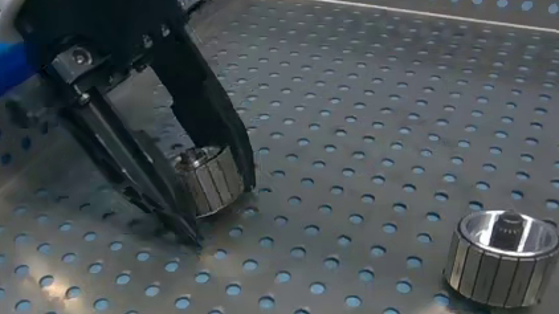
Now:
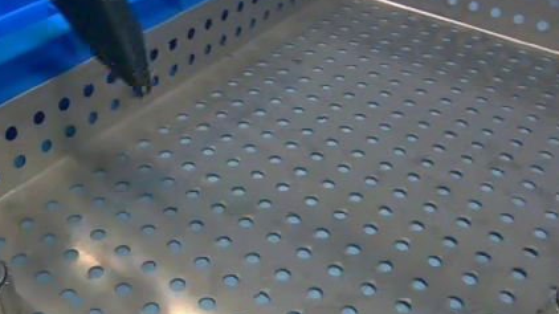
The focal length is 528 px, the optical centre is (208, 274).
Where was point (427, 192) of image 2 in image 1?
[344, 159]
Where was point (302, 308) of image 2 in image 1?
[240, 279]
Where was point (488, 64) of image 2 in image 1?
[389, 37]
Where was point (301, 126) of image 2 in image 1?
hidden
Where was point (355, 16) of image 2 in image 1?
[262, 13]
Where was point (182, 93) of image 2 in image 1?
hidden
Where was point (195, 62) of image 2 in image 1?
hidden
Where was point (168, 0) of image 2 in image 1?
hidden
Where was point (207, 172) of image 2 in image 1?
hidden
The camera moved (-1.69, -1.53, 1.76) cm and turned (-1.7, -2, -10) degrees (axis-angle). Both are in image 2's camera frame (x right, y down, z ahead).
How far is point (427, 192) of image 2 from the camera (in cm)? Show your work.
Same point in image 1: (344, 159)
Lens distortion: small
Without the rotation = (344, 159) rotated by (1.7, 2, 10) degrees = (384, 169)
Disparity in x = 384 - 427 = -43 px
Pixels from centre = 384 - 208 = 176 px
Depth = (focal length * move right - pixels from centre * move ahead) / disparity = (528 * (-1.69) - 176 * 1.76) / (-43) = (-892.32 - 309.76) / (-43) = -1202.08 / (-43) = 28.0 cm
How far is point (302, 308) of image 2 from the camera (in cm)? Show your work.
Same point in image 1: (240, 279)
Lens distortion: small
Without the rotation = (240, 279) rotated by (1.7, 2, 10) degrees = (258, 271)
Disparity in x = 258 - 302 = -44 px
Pixels from centre = 258 - 208 = 50 px
Depth = (focal length * move right - pixels from centre * move ahead) / disparity = (528 * (-1.69) - 50 * 1.76) / (-44) = (-892.32 - 88) / (-44) = -980.32 / (-44) = 22.3 cm
